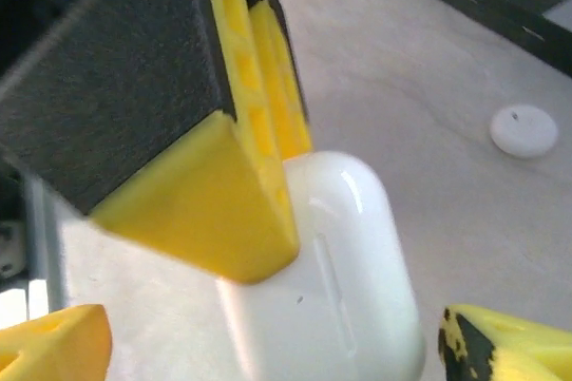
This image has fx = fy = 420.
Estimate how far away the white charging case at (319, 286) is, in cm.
9.5
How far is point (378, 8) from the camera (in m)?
0.48
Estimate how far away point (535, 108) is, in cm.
34.2
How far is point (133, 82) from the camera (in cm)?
7.0
